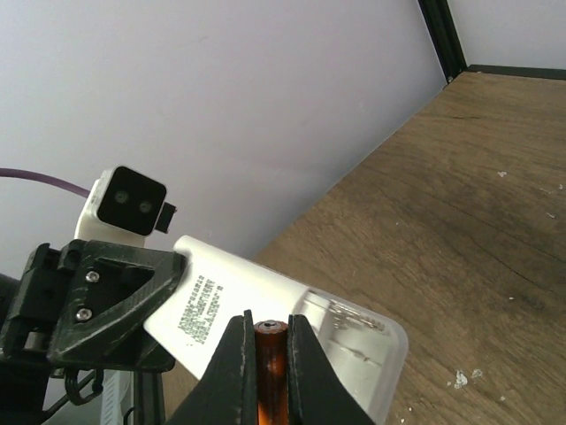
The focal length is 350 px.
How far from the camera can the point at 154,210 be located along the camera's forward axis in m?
0.253

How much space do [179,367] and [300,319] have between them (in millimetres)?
507

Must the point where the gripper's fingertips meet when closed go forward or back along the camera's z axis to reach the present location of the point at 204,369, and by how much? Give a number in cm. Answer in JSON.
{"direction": "forward", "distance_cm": 4.4}

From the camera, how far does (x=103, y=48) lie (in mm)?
450

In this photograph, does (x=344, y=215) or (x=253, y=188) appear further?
(x=253, y=188)

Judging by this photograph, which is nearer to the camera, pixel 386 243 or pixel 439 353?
pixel 439 353

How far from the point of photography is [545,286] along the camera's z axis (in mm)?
310

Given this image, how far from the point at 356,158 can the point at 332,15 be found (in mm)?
252

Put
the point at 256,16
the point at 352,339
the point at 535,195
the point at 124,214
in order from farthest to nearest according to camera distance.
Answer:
the point at 256,16
the point at 535,195
the point at 124,214
the point at 352,339

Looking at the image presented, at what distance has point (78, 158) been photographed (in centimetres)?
49.3

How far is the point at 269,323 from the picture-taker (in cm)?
8.9

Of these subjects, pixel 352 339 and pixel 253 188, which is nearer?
pixel 352 339

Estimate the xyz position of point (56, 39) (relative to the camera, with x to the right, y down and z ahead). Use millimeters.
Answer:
(-283, -217, 428)

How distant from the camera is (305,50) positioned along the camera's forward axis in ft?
1.795

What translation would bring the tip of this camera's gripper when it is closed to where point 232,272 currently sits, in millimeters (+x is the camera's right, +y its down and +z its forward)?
(-23, -9, 54)

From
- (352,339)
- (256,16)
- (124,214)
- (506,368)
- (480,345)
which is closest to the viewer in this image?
(352,339)

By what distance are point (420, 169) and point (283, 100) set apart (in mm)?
243

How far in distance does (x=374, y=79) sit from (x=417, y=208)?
0.280 m

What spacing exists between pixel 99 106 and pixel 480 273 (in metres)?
0.518

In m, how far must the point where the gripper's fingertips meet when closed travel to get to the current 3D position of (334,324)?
0.030

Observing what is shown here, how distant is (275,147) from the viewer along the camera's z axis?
1.956 ft

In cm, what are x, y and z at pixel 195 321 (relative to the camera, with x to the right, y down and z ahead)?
(-3.8, 4.8, 15.1)

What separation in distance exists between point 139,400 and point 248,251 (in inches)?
11.70

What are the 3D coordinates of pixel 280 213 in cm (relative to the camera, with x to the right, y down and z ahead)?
(-0.1, 0.3, 65.6)

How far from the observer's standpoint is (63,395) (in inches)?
25.50

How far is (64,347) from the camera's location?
0.559 ft

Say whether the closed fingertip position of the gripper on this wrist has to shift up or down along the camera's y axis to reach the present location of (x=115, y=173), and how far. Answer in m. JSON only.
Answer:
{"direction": "up", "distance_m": 0.061}
